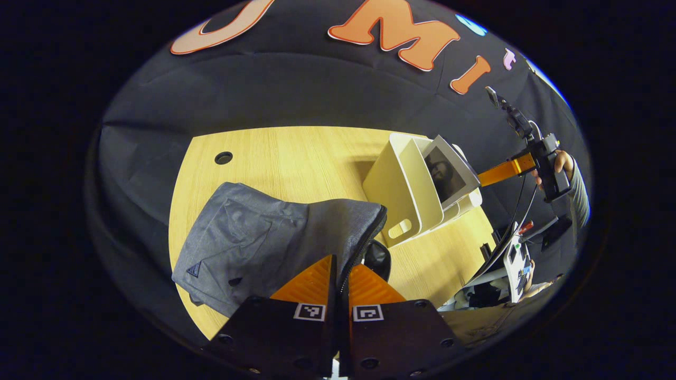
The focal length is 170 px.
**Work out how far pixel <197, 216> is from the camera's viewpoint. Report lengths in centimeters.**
30.7cm.

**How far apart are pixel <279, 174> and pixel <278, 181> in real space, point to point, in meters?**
0.025m.

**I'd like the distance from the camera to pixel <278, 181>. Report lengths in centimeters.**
42.7cm.

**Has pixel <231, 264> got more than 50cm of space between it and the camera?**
No.

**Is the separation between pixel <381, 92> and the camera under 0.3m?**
No.

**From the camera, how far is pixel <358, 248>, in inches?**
4.9in.

